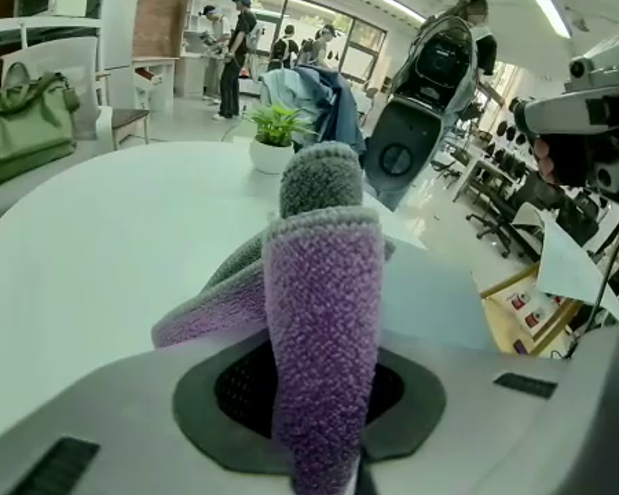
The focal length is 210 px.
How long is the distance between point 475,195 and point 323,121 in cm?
376.6

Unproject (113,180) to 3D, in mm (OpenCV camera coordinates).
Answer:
(-227, -70, 175)

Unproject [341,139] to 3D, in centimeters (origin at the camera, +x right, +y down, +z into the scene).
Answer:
(12.6, -40.5, 71.6)

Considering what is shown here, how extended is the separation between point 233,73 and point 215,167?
2954mm

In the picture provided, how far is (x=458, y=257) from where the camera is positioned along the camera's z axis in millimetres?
1542

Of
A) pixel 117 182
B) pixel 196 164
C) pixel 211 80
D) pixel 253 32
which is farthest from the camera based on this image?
pixel 211 80

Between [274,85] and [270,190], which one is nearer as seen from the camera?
[270,190]

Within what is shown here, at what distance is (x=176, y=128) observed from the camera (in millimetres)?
1816

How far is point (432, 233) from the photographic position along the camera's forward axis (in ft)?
5.568

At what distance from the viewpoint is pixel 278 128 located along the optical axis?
22.5 centimetres

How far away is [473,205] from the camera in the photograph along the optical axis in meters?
2.652

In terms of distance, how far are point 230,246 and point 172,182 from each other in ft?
0.400

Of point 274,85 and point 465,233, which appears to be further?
point 465,233

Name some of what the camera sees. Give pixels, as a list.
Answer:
- cloth [329,322]

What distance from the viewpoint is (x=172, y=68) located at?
1922 mm

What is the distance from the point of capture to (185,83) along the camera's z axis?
109.21 inches

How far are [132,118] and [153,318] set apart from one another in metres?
1.478

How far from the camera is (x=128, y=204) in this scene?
16.1 cm
